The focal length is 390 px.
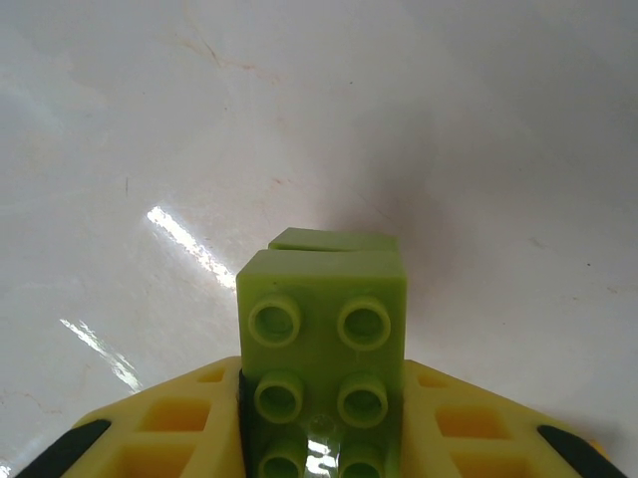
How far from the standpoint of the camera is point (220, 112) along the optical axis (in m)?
0.146

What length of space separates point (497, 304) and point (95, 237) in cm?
16.8

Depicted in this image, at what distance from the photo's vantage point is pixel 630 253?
0.134m

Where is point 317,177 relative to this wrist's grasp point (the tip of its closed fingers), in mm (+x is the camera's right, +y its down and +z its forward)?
(-1, -56, 52)

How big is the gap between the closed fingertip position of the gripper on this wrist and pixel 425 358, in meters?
0.077

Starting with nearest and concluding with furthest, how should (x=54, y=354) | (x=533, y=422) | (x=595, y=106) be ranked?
(x=533, y=422)
(x=595, y=106)
(x=54, y=354)

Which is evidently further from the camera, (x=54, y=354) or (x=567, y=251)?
(x=54, y=354)

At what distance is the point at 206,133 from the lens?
0.149 meters

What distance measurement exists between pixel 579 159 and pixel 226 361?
0.418 ft

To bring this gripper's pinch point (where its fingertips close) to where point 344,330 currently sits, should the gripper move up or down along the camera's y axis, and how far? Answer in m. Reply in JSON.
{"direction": "up", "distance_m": 0.017}

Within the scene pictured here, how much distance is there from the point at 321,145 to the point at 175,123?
5.7cm

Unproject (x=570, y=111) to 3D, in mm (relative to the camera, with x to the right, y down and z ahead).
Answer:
(82, -42, 126)

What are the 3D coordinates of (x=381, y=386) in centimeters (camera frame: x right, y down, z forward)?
(1.2, 2.8, 7.4)

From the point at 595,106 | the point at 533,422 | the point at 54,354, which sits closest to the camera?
the point at 533,422

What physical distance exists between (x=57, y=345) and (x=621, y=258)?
0.242 meters

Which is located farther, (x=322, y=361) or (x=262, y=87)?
(x=262, y=87)

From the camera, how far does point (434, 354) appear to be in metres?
0.156

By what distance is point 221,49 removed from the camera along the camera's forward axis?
0.460 feet

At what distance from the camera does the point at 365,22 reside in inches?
5.12

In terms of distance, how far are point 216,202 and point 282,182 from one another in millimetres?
28

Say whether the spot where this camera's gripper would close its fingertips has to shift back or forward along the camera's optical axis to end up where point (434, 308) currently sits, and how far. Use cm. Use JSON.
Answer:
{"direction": "forward", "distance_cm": 5.7}

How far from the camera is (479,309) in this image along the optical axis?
148 mm

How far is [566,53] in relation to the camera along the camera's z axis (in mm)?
122

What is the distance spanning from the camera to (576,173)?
130mm

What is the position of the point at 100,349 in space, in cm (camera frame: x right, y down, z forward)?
(-10.3, 5.2, 18.5)

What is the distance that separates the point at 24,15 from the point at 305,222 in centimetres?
13.4

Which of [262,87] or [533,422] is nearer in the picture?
[533,422]
